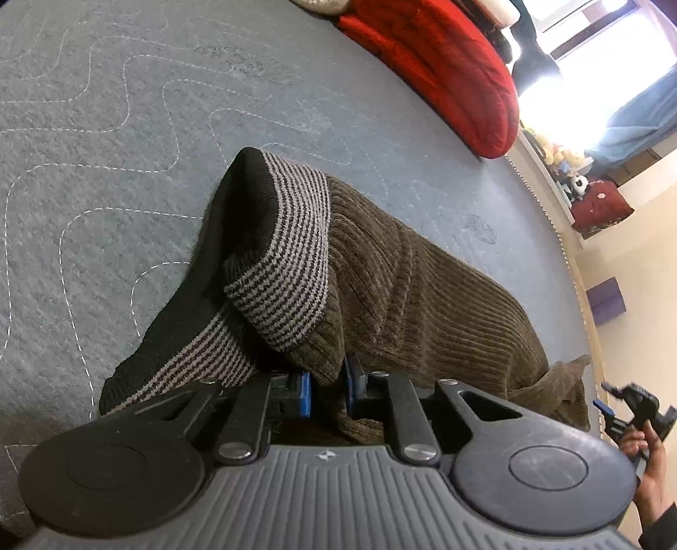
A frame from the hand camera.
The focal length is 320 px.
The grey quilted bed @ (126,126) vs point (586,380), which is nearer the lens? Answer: Closer: the grey quilted bed @ (126,126)
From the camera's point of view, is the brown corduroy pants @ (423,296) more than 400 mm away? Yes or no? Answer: No.
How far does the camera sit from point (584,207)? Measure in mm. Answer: Roughly 1319 mm from the viewpoint.
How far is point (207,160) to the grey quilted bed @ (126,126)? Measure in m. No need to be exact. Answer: Just about 0.07 m.
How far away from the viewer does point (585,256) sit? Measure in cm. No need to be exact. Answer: That's 143 cm.
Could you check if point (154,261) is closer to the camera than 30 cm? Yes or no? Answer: Yes.
